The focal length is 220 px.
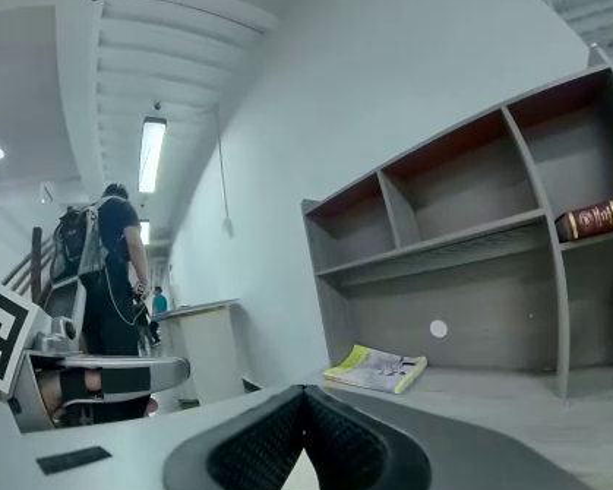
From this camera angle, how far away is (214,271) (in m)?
1.907

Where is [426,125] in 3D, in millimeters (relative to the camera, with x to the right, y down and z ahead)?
(338, -353, 564)

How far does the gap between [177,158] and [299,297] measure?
2438 mm

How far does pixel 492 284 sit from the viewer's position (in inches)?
16.64

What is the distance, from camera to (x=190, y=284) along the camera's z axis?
264.2cm

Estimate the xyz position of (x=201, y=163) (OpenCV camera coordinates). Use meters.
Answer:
(-1.115, -0.899, 2.222)

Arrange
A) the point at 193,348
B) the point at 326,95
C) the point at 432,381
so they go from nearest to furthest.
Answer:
the point at 432,381 < the point at 326,95 < the point at 193,348

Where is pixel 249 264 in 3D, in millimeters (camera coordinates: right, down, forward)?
(-362, 116, 1371)

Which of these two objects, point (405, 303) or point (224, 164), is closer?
point (405, 303)

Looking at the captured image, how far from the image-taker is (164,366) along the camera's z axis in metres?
0.143

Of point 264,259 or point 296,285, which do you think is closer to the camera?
point 296,285

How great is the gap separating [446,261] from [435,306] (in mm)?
132

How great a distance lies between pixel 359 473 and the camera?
54mm

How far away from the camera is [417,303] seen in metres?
0.572

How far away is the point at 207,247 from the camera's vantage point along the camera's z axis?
205.5cm

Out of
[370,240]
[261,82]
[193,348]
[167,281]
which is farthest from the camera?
[167,281]

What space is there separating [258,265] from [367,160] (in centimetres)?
84.8

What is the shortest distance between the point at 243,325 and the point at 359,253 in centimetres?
109.6

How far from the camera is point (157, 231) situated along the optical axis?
3660 millimetres

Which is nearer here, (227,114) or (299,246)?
(299,246)

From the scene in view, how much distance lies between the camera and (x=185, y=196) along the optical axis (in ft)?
9.174

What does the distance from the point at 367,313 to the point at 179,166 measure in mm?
2849

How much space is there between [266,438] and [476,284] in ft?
1.898
